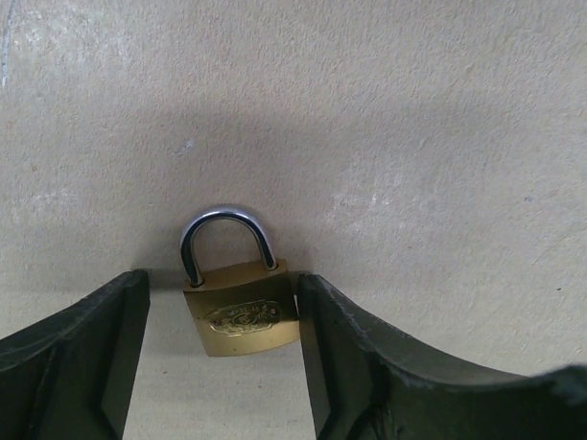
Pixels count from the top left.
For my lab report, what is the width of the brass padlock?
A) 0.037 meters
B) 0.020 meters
A)

